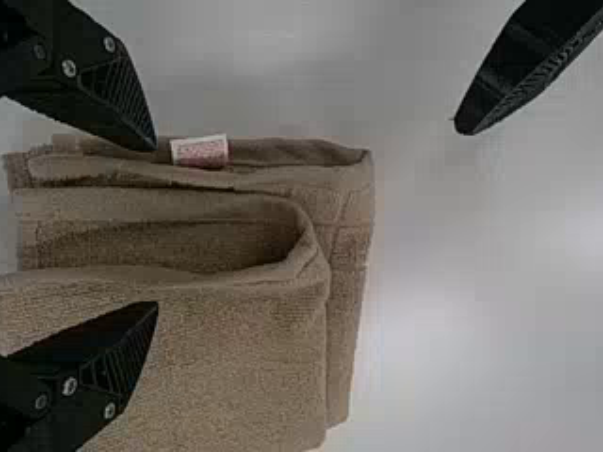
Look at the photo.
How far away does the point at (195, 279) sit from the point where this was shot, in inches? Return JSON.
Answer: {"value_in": 8.9}
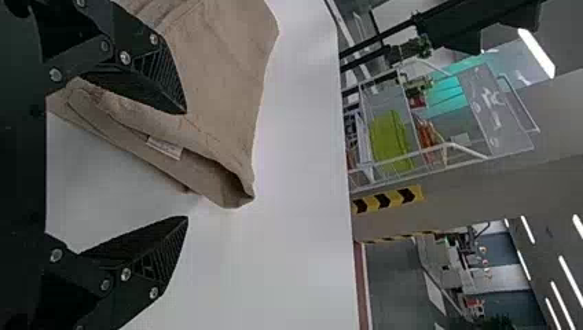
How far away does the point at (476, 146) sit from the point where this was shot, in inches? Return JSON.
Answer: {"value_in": 85.5}
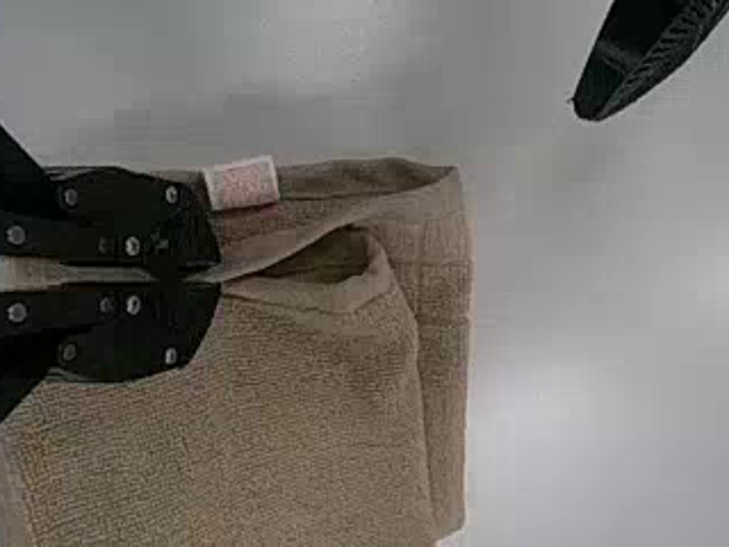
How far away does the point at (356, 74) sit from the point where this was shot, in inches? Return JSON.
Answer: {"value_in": 9.5}
